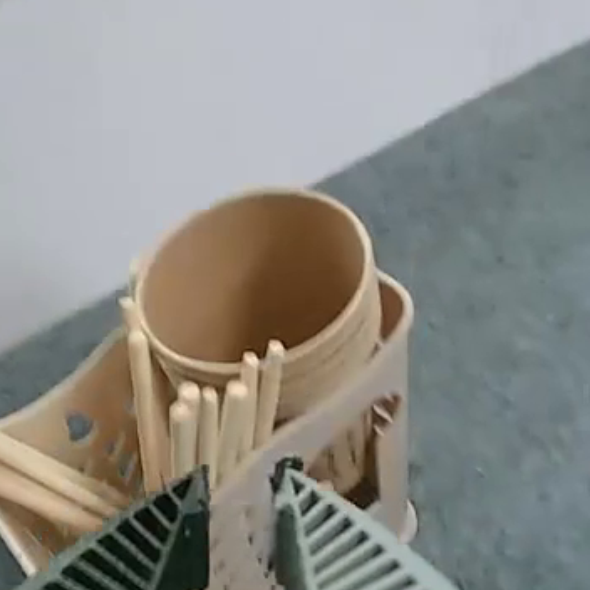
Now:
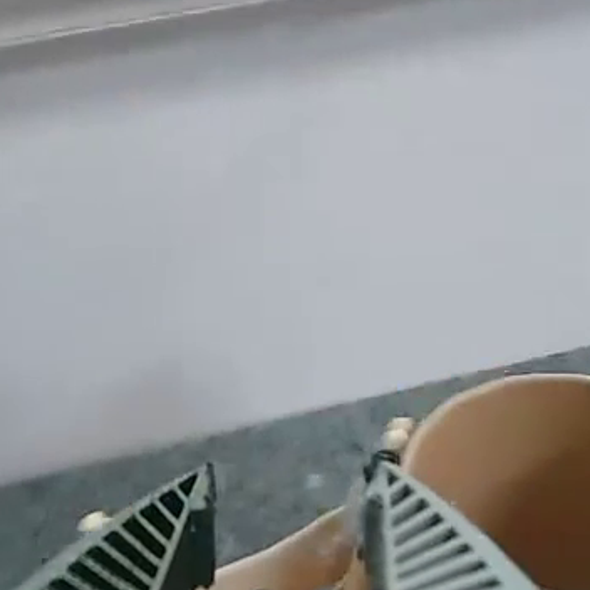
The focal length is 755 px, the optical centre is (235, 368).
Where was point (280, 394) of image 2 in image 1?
[108, 270]
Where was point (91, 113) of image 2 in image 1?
out of view
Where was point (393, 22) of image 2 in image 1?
out of view
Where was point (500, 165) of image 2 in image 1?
[232, 14]
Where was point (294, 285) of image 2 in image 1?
[85, 169]
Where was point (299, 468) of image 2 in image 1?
hidden
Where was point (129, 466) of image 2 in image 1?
out of view
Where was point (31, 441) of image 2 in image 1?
out of view
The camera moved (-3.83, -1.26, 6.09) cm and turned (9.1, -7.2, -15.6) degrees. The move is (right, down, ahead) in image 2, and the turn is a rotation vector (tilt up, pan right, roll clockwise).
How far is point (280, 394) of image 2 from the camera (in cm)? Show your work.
In image 1: (108, 270)
Lens distortion: small
Corrected for the turn = (108, 270) rotated by (-9.1, 7.2, 15.6) degrees = (218, 372)
Disparity in x = 218 - 280 = -62 px
Pixels from centre = 218 - 235 = -17 px
Depth = (focal length * move right - pixels from centre * move ahead) / disparity = (755 * (-3.83) - (-17) * 6.09) / (-62) = (-2891.65 - (-103.53)) / (-62) = -2788.12 / (-62) = 45.0 cm
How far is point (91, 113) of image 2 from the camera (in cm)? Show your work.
In image 1: out of view, so can't triangulate
Estimated depth: about 32.9 cm
